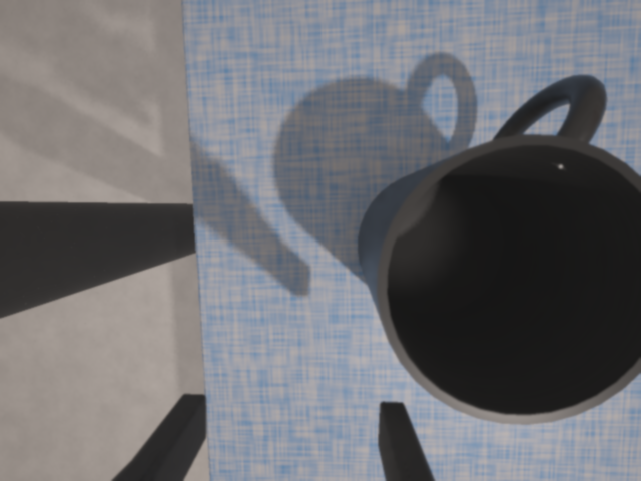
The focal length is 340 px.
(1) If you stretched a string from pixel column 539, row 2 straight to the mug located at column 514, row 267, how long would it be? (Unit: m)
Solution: approx 0.144 m
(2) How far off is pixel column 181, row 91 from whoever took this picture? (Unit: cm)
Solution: About 88.7 cm.
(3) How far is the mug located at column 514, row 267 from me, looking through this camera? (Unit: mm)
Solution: 183 mm.
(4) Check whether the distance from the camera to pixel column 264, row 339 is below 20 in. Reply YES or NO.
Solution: YES
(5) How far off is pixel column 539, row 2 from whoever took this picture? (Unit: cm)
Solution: Pixel column 539, row 2 sits about 18.8 cm away.
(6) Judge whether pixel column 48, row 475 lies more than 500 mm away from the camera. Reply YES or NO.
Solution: YES
